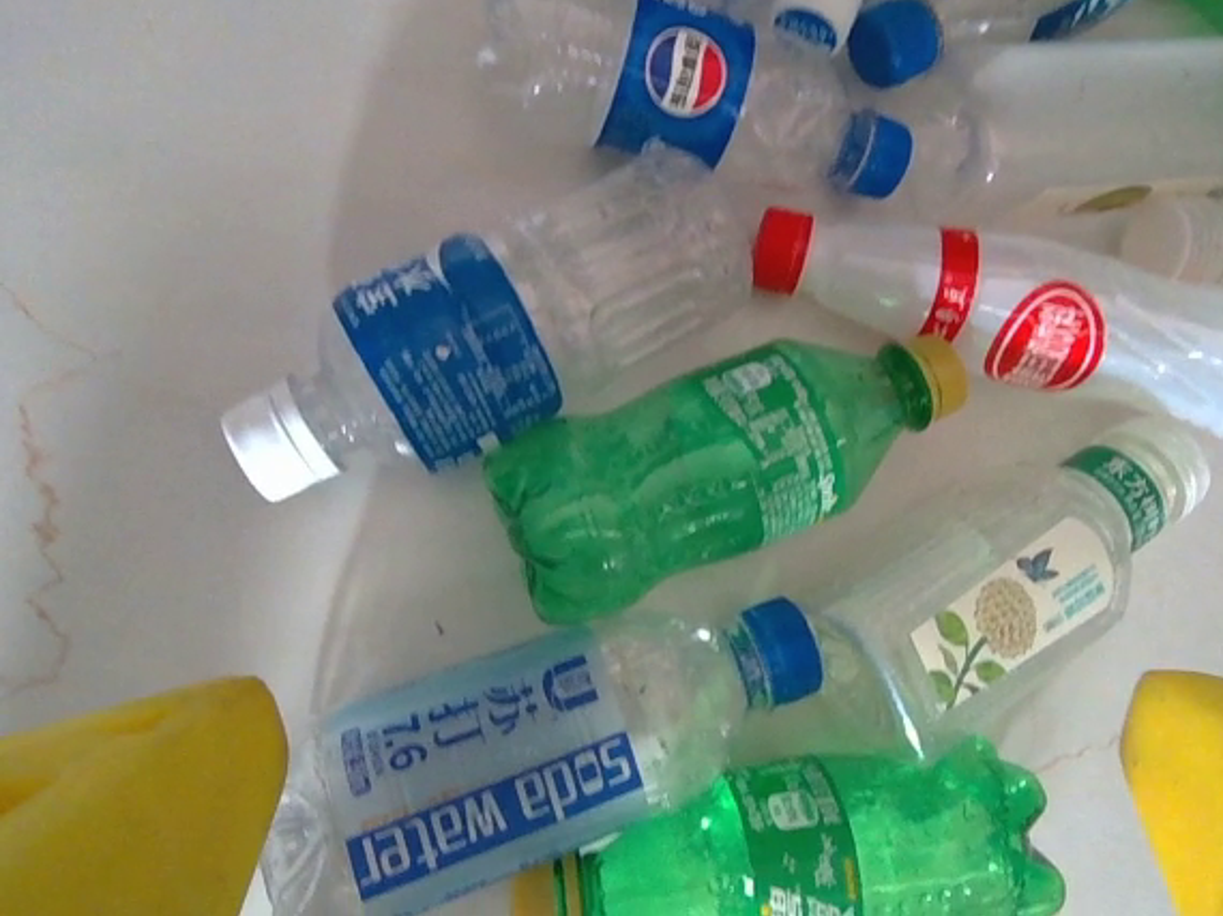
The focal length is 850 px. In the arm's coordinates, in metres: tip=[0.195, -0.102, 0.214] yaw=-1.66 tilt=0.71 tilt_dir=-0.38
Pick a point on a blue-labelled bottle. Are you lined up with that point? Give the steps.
Blue-labelled bottle: at (460, 779)
Going straight down, the gripper lands at: (576, 645)
Gap right in the image: about -0.030 m
Gap up in the image: about -0.033 m
Image right, in the arm's axes = (cos(yaw), sin(yaw)) = (cos(-1.66), sin(-1.66)) = (-0.089, -0.996)
Image up, in the arm's axes = (-sin(yaw), cos(yaw)) = (0.996, -0.089)
Move = gap right * image right + gap up * image up = -0.030 * (-0.089, -0.996) + (-0.033) * (0.996, -0.089) = (-0.030, 0.033) m
New position = tip + move = (0.195, -0.102) + (-0.030, 0.033) = (0.165, -0.069) m
Length of the move = sqrt((-0.030)^2 + 0.033^2) = 0.045 m
Lined up (within 0.02 m)? 0.045 >= 0.02, so no
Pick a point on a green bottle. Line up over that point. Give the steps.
Green bottle: at (756, 447)
Going straight down, the gripper lands at: (576, 645)
Gap right in the image: about 0.049 m
Gap up in the image: about 0.055 m
Image right, in the arm's axes = (cos(yaw), sin(yaw)) = (cos(-1.66), sin(-1.66)) = (-0.089, -0.996)
Image up, in the arm's axes = (-sin(yaw), cos(yaw)) = (0.996, -0.089)
Move = gap right * image right + gap up * image up = 0.049 * (-0.089, -0.996) + 0.055 * (0.996, -0.089) = (0.050, -0.054) m
New position = tip + move = (0.195, -0.102) + (0.050, -0.054) = (0.245, -0.156) m
Length of the move = sqrt(0.050^2 + (-0.054)^2) = 0.074 m
Lined up to begin with (within 0.02 m)? 0.074 >= 0.02, so no
